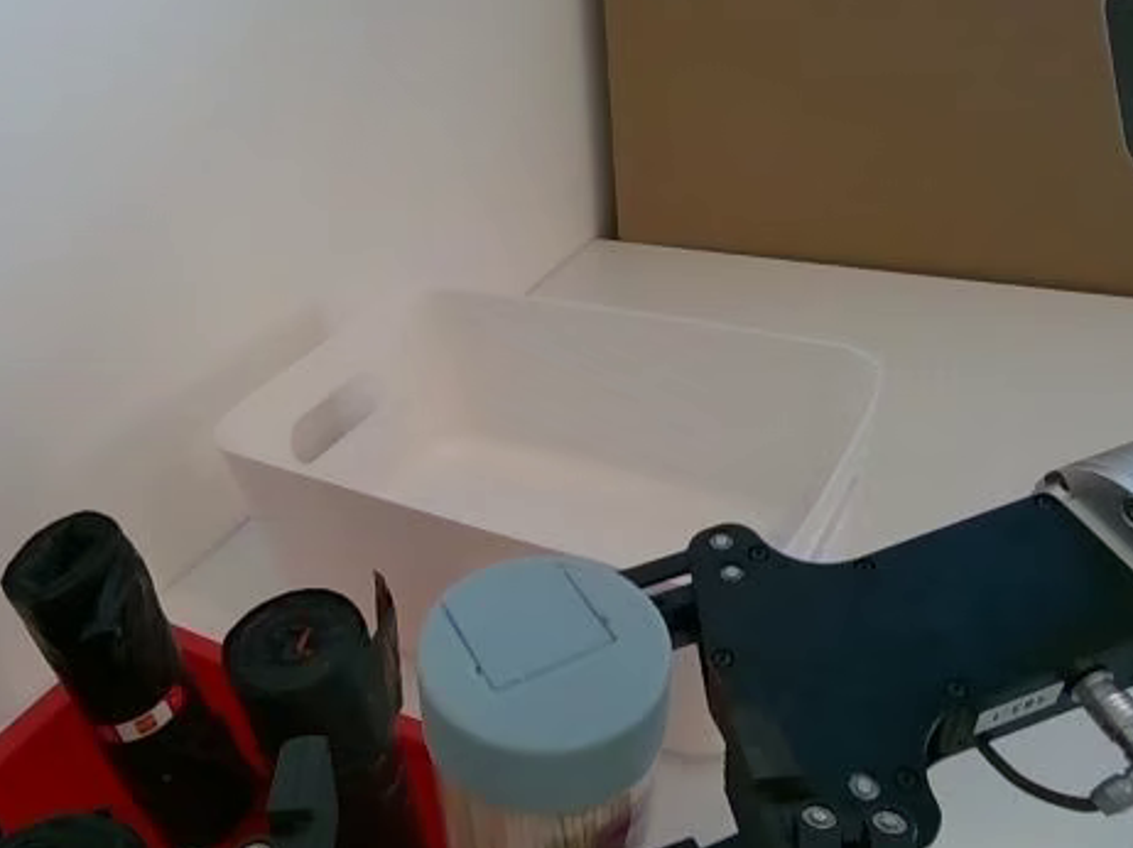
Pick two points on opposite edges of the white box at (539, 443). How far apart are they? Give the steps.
Real size ≈ 31.9 cm
Endpoints: (252, 507), (879, 368)
Size in the image = √((879 − 252)² + (507 − 368)²) = 642 px
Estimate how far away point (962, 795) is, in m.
0.398
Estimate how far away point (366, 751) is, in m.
0.294
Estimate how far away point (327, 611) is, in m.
0.299
